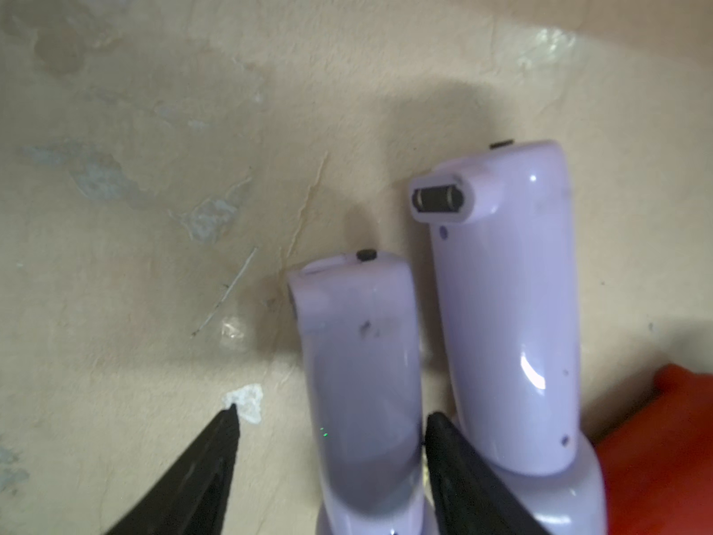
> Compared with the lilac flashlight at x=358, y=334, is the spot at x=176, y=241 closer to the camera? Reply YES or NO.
NO.
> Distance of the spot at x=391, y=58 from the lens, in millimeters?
92 millimeters.
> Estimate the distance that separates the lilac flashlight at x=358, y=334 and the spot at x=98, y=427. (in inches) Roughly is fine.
5 inches.
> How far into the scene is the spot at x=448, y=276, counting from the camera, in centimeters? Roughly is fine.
9 centimeters.
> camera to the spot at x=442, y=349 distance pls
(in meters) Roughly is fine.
0.12 meters.
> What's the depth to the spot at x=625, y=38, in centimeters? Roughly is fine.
10 centimeters.
